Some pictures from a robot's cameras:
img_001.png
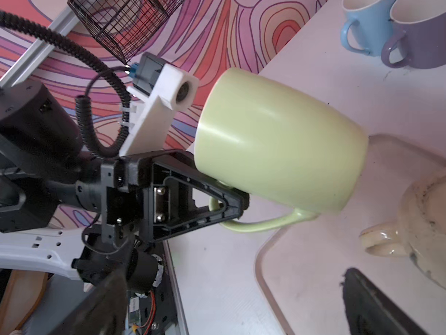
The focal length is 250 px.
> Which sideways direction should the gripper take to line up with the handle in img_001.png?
Right
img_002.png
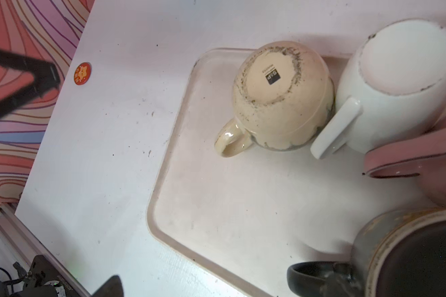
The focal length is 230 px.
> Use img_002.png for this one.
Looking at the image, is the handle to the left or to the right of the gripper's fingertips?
Right
